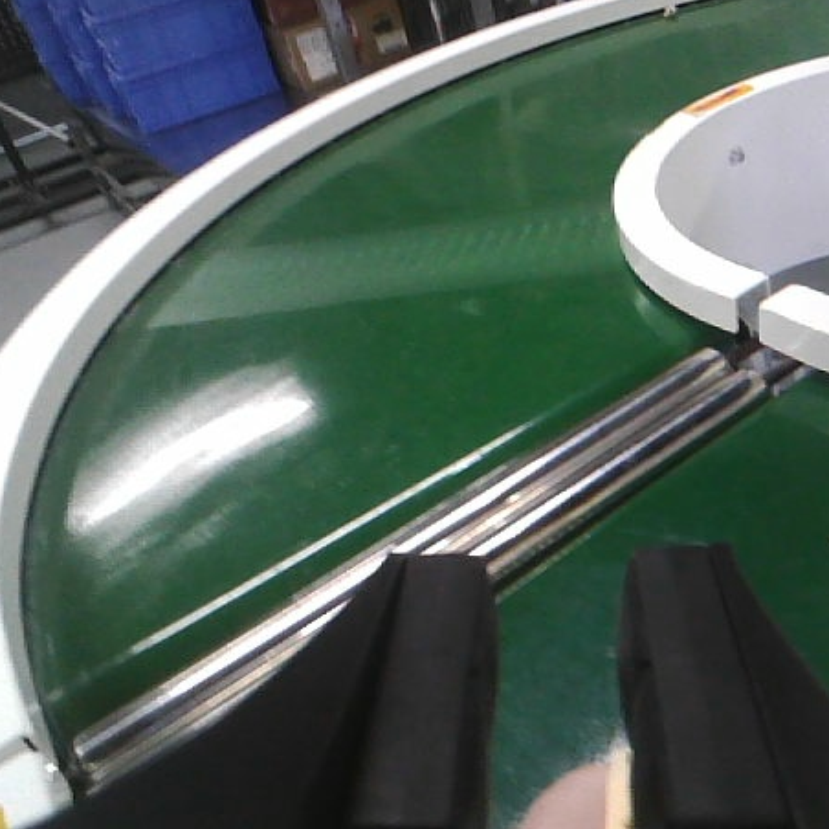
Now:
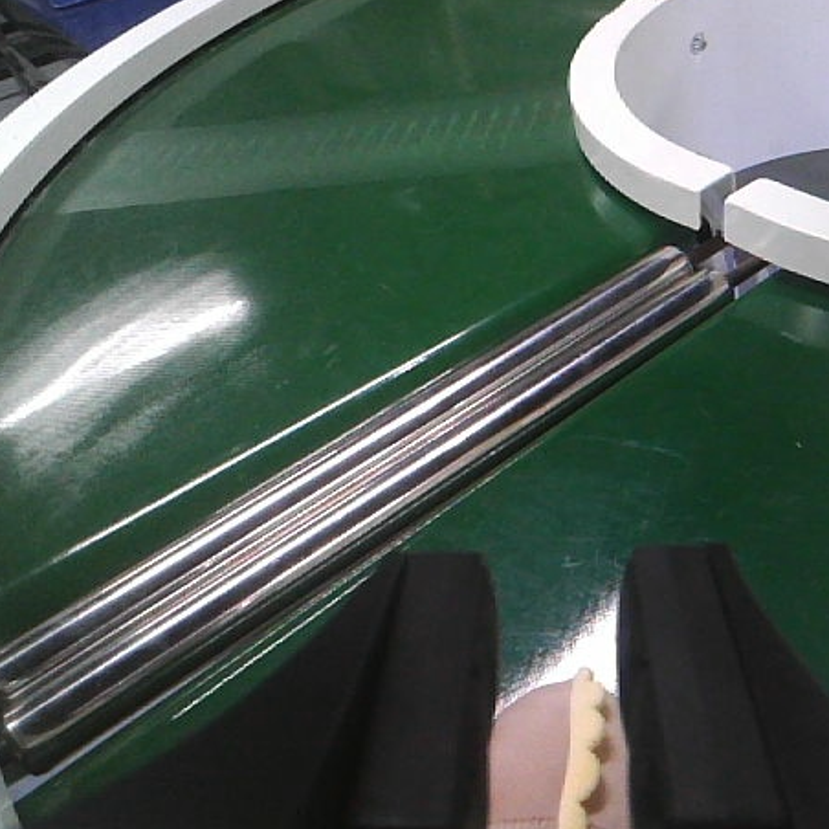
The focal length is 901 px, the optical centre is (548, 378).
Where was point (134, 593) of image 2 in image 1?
[208, 679]
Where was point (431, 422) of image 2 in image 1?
[484, 515]
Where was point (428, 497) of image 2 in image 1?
hidden
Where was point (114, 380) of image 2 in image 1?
[195, 480]
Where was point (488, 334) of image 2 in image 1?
[539, 433]
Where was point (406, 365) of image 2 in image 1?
[463, 463]
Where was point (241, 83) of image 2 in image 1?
[313, 203]
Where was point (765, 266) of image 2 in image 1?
[800, 366]
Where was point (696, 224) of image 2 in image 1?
[733, 327]
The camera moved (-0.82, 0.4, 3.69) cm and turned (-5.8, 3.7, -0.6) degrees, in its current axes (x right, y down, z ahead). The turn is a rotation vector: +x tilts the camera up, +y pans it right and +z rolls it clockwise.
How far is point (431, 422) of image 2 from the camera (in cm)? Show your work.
Same point in image 1: (484, 515)
Lens distortion: small
Corrected for the turn = (484, 515) rotated by (5.8, -3.7, 0.6) degrees = (425, 422)
Shift in x = 425 - 431 = -6 px, too small to triangulate
Depth by eye: about 53.9 cm
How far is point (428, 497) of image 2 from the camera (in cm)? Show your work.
Same point in image 1: hidden, so can't triangulate
Depth by eye: about 50.0 cm
